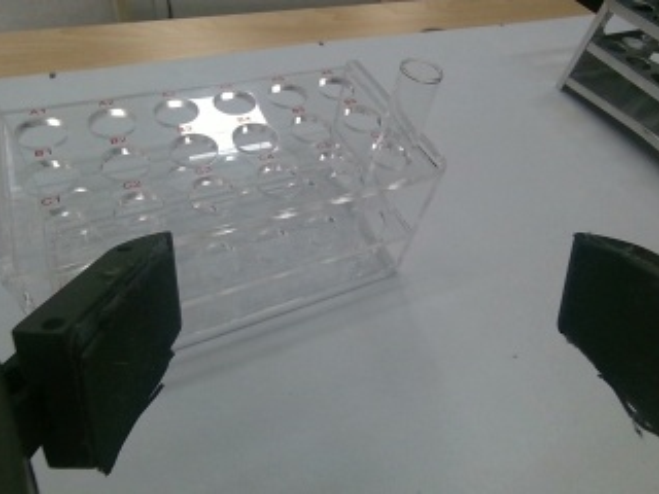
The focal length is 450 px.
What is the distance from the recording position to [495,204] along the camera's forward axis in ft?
0.90

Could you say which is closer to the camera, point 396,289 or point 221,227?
point 221,227

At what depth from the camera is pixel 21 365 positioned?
62 millimetres

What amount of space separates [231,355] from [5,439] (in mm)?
144

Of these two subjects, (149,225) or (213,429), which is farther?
(213,429)

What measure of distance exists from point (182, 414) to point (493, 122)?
287 millimetres

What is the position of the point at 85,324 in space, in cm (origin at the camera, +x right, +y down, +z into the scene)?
(-3.5, 1.1, 6.4)

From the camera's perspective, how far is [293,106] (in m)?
0.19

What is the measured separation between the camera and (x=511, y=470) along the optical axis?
0.18m

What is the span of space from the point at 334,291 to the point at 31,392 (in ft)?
0.54

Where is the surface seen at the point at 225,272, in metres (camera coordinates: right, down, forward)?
(-0.043, 0.011, 0.183)

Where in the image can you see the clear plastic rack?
(196, 221)

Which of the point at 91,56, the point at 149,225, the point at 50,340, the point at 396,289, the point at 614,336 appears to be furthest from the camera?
the point at 91,56

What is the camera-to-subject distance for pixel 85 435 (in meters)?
0.07

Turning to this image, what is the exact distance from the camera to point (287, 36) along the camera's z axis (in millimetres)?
408

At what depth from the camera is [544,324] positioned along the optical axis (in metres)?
0.23

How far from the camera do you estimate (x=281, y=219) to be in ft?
0.51

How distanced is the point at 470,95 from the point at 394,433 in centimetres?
27.1
